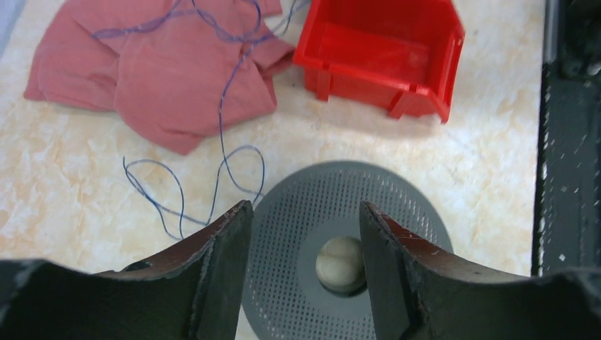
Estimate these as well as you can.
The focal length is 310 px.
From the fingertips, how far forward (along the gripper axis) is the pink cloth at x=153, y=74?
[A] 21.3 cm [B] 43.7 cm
[A] 21.3 cm
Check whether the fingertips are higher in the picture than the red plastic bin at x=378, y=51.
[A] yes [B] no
[B] no
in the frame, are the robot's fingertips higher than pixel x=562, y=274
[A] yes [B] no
[A] yes
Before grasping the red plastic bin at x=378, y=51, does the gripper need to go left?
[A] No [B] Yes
[A] No
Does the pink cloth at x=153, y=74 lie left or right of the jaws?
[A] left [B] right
[A] left
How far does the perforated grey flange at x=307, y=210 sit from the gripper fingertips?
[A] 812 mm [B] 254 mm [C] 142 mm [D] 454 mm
[C] 142 mm
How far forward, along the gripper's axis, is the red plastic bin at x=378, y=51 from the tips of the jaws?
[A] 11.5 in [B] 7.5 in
[A] 11.5 in
